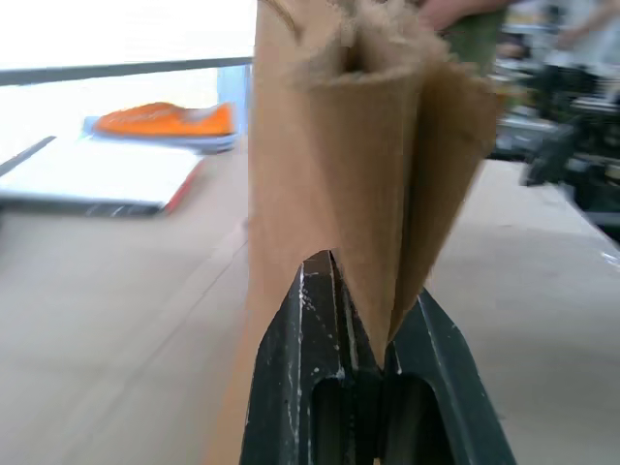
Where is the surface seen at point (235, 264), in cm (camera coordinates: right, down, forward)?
(-6.7, 2.8, 34.3)

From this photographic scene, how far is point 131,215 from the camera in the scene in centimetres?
42.4

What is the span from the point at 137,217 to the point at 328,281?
397 millimetres

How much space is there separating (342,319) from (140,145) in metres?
0.55

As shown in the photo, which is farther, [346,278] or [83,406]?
[83,406]

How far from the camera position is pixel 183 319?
0.916ft

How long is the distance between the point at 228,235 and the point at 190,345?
0.500 feet

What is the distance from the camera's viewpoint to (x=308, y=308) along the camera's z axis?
0.219 feet

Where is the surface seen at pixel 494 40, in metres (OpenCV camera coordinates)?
(0.455, -0.481, 0.942)

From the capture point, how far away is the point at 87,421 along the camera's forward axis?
203 millimetres

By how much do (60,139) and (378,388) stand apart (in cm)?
62.3

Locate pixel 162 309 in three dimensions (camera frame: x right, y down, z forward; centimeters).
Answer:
(-11.1, 5.7, 28.7)

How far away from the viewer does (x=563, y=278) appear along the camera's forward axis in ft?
1.13

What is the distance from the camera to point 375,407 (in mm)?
61

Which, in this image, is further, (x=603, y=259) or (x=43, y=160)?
(x=43, y=160)

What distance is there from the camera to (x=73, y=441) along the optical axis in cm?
19.3

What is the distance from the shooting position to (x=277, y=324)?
6.7cm

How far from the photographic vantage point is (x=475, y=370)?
6.0cm

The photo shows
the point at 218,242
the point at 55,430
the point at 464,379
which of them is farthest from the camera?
the point at 218,242

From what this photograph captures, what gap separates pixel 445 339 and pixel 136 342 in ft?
0.80

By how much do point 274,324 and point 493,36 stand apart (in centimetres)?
110.2

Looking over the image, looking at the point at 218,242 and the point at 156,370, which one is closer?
the point at 156,370

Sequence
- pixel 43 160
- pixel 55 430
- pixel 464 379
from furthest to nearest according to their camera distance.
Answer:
pixel 43 160, pixel 55 430, pixel 464 379
